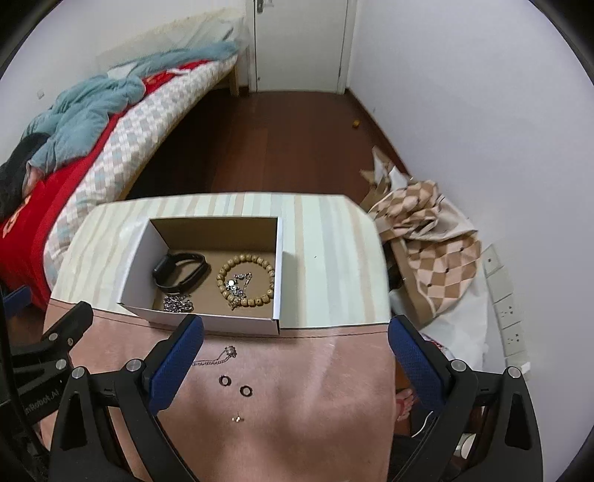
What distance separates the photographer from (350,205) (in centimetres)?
34.9

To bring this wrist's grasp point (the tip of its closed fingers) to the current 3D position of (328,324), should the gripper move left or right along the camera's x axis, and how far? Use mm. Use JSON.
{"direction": "right", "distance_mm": 38}

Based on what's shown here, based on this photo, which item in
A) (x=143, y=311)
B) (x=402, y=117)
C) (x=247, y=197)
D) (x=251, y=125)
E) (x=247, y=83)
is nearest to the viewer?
(x=143, y=311)

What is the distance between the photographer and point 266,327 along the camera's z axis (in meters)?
0.216

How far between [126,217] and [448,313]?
81.0 centimetres

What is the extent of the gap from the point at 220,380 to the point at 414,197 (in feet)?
2.065

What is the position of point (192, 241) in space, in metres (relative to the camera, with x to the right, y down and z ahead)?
(-0.138, -0.014, 0.286)

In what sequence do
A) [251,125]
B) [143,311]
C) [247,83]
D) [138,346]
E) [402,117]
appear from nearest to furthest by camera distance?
1. [143,311]
2. [138,346]
3. [402,117]
4. [251,125]
5. [247,83]

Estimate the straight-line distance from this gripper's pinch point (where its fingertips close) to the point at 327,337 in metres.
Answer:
0.139

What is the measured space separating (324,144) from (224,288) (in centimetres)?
120.9

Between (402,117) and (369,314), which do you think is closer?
(369,314)

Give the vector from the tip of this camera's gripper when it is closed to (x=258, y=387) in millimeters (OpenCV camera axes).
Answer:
(-41, 110, 86)

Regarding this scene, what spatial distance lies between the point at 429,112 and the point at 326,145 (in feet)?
2.110

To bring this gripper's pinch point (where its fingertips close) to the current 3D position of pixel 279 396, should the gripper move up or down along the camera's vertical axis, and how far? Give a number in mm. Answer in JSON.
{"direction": "down", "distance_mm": 118}

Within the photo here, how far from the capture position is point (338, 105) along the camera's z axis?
5.303 ft

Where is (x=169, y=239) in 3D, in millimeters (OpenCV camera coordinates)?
(-173, -18, 281)

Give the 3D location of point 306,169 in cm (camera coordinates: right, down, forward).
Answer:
(5.6, -41.2, 109.3)

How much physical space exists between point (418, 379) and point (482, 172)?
776 mm

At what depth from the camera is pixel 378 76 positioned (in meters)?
1.118

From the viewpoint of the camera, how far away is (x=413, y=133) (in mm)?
901

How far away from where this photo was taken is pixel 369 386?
217mm

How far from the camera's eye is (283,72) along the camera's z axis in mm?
1620

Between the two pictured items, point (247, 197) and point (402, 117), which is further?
point (402, 117)

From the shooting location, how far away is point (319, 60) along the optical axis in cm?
151.5

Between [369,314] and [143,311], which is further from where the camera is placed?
[369,314]

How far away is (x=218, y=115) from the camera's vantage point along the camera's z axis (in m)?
1.448

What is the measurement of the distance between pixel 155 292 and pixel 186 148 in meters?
1.255
